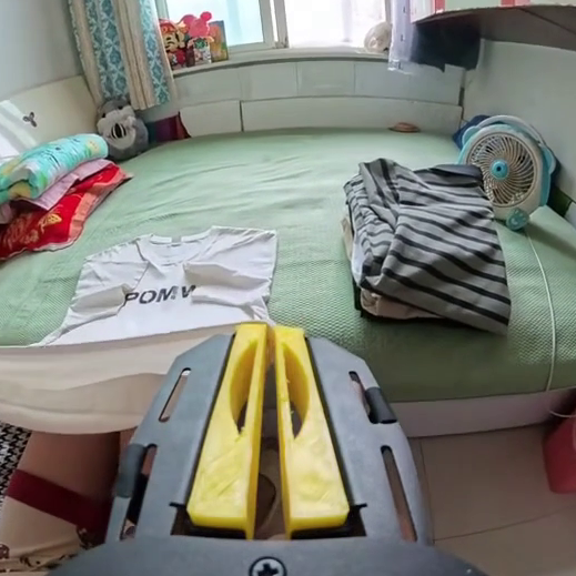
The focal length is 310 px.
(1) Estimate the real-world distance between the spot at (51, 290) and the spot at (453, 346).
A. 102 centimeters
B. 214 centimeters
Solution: A. 102 centimeters
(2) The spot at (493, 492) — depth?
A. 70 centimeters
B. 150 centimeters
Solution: A. 70 centimeters
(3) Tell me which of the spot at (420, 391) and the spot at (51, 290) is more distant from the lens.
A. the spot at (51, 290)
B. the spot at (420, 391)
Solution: A. the spot at (51, 290)
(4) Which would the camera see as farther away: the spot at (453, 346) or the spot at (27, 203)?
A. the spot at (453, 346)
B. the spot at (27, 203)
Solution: B. the spot at (27, 203)
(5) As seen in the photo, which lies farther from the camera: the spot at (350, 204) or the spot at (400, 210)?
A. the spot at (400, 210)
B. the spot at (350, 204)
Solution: B. the spot at (350, 204)
